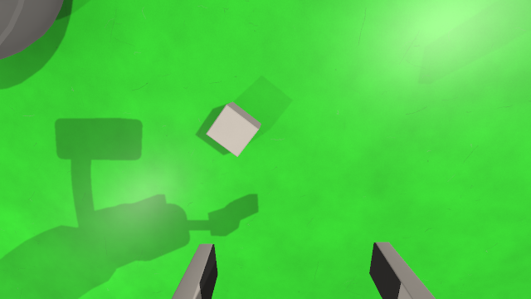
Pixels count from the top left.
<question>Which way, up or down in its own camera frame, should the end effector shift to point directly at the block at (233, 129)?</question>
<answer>Up.</answer>
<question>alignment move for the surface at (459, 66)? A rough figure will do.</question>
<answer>Right by 140 millimetres, up by 96 millimetres.</answer>
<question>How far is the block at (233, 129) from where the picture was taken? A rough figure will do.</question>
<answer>178 millimetres.</answer>
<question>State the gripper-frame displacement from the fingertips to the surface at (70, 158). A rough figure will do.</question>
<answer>Left by 217 millimetres, up by 9 millimetres, forward by 119 millimetres.</answer>
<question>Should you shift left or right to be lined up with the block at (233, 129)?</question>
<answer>Left.</answer>
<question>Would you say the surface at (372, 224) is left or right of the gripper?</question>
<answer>Right.</answer>
